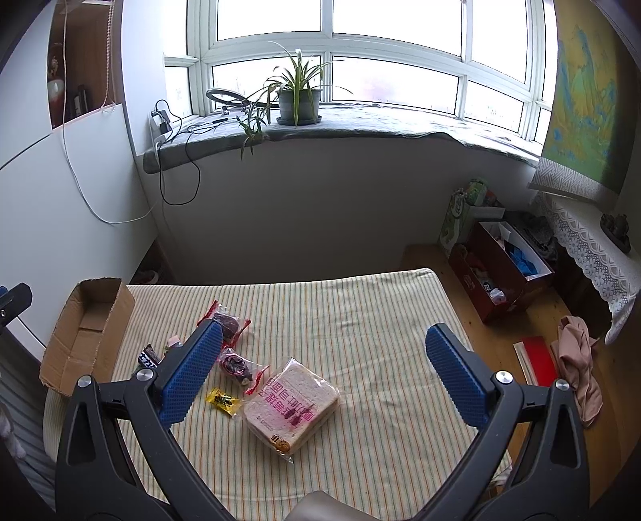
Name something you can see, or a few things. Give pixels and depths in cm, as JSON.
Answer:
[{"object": "potted plant", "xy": [298, 97], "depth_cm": 58.3}, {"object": "bagged bread", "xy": [290, 404], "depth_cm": 24.9}, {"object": "striped cloth", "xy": [361, 313], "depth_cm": 39.6}]

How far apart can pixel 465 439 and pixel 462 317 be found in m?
0.482

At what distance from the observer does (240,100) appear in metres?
1.030

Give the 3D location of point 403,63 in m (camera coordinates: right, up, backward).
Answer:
(0.463, 1.087, -1.043)

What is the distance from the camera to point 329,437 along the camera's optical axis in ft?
0.803

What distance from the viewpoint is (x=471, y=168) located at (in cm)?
70.8

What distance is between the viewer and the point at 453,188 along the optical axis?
0.765 meters

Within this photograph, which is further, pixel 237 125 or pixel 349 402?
pixel 237 125

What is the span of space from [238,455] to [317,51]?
1.540 metres

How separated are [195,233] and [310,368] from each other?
680 millimetres

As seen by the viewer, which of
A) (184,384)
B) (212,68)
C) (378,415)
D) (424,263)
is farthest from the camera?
(212,68)

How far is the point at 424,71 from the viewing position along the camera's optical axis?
3.549 ft

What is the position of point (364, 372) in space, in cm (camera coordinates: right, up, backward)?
(5.9, -16.6, -31.6)

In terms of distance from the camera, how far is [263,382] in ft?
0.998

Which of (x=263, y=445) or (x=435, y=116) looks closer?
(x=263, y=445)

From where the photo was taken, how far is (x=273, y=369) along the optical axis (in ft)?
1.053

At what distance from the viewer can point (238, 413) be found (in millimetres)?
263

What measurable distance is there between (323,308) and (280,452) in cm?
24.2
